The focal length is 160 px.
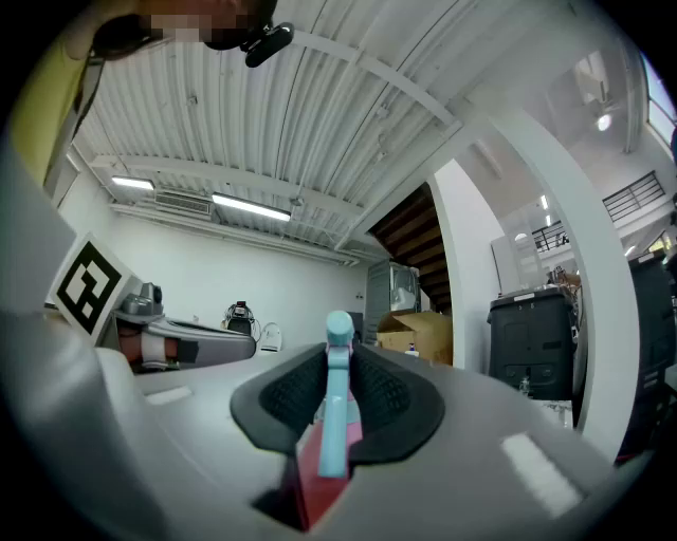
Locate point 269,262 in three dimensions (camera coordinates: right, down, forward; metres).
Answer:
(-1.472, -0.129, 3.183)

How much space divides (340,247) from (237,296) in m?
2.21

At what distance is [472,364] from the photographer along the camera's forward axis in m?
0.85

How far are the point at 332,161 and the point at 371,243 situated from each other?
5.367 ft

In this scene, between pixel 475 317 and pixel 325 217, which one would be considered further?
pixel 325 217

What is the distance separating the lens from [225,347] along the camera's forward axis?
111 mm

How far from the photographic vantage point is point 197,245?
263.9cm

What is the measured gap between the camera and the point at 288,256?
338.6 cm

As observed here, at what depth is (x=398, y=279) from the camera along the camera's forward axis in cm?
191.5

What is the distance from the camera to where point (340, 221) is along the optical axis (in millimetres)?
2792

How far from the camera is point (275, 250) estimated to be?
3.30 meters

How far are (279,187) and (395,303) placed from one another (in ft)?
6.86

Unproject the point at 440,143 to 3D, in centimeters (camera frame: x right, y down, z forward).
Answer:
(89.9, -112.2, 106.6)

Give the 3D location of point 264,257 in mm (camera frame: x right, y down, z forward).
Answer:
(-1568, -241, 3176)

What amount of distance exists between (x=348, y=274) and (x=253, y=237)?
2.26 m

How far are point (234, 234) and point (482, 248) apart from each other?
3.81m

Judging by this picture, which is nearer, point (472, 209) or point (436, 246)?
point (472, 209)

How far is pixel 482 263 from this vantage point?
128.8cm

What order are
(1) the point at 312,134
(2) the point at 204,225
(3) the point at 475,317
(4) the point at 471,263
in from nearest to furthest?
1. (3) the point at 475,317
2. (4) the point at 471,263
3. (1) the point at 312,134
4. (2) the point at 204,225

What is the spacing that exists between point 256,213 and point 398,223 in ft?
8.24

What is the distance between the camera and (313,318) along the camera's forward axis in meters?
3.21

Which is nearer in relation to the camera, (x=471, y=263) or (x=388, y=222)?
(x=471, y=263)

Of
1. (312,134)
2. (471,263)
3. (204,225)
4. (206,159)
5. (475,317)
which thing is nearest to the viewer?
(475,317)
